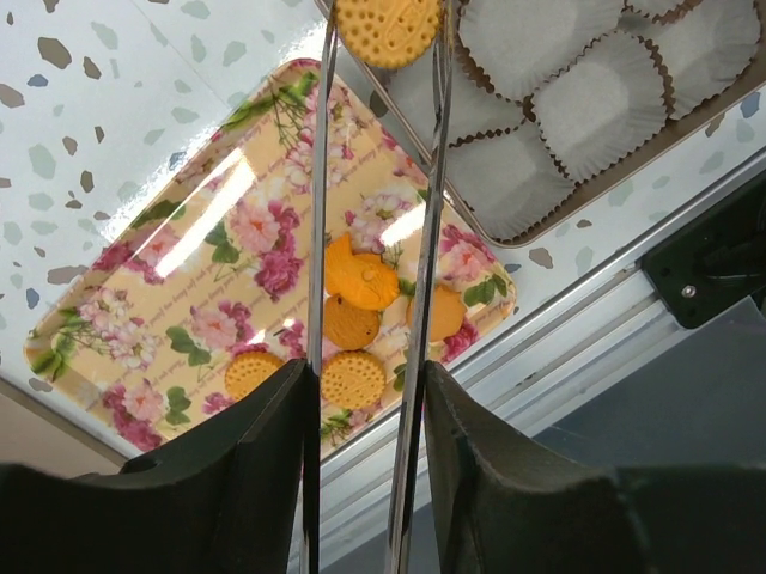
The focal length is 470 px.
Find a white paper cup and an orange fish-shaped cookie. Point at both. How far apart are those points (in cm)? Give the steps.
White paper cup: pixel (602, 108), depth ≈ 28.0 cm
Orange fish-shaped cookie: pixel (365, 281), depth ≈ 30.2 cm
Gap in the image plane ≈ 17.8 cm
Depth gap = 30.2 - 28.0 = 2.2 cm
Straight-line distance = sqrt(gap in the image plane^2 + depth gap^2) = sqrt(17.8^2 + 2.2^2) = 17.9 cm
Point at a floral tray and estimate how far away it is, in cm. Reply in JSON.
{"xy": [204, 281], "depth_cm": 31.9}
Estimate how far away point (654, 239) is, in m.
0.321
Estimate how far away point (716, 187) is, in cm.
30.9
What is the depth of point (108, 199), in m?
0.301
